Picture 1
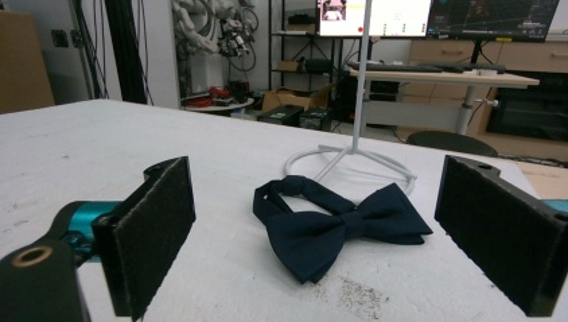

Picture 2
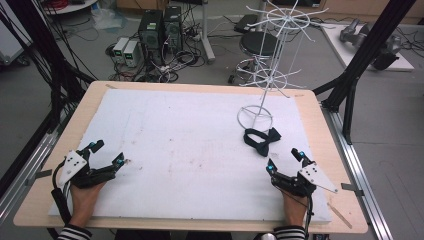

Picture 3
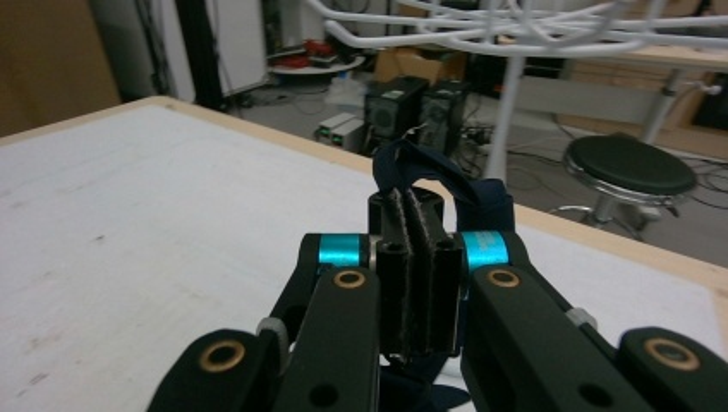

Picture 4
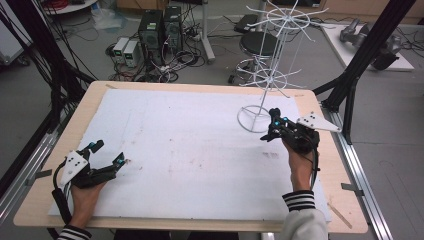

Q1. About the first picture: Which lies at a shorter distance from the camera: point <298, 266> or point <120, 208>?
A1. point <120, 208>

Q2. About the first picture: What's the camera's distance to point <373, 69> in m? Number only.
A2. 1.411

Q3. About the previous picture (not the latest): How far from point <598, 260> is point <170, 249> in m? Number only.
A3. 0.394

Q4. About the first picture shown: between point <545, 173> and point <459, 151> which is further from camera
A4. point <459, 151>

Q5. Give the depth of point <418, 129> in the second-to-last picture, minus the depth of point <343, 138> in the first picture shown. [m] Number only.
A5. 1.340

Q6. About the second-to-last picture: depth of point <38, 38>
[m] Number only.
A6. 1.476

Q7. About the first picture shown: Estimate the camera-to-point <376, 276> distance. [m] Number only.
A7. 0.181

